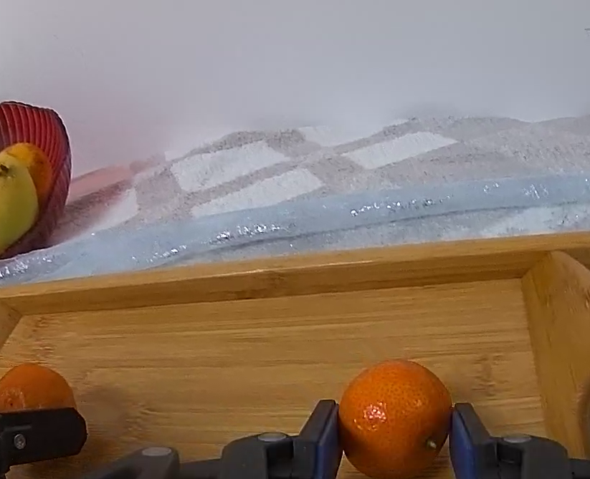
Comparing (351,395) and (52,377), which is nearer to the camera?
(351,395)

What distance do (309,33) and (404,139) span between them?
0.491 feet

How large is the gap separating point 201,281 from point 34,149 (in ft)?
0.874

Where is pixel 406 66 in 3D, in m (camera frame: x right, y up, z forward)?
(0.103, 0.168, 0.490)

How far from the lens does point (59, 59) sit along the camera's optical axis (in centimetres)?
57.5

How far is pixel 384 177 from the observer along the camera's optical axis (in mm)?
375

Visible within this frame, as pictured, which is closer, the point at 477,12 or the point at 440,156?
the point at 440,156

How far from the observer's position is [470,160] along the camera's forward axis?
37.5 centimetres

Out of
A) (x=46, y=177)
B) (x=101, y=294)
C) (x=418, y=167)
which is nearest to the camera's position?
(x=101, y=294)

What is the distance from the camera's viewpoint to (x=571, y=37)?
0.426 m

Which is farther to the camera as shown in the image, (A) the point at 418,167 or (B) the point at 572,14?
(B) the point at 572,14

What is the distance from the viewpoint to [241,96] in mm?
552

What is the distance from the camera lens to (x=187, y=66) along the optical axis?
54.7 cm

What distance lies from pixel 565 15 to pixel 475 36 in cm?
8.8

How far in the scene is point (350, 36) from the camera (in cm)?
48.9

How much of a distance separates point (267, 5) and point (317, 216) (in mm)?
274

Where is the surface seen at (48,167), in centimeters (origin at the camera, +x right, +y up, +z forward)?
(-21.2, 6.3, 42.0)

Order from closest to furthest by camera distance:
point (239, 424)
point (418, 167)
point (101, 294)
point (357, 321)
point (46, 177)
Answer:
point (239, 424)
point (357, 321)
point (101, 294)
point (418, 167)
point (46, 177)

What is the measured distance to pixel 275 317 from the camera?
0.813ft

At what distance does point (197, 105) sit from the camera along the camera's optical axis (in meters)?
0.570

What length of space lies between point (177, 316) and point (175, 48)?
36.8 cm

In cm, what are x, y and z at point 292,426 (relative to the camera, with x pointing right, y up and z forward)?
(-0.3, -7.0, 19.3)

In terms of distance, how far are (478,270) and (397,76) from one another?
12.64 inches
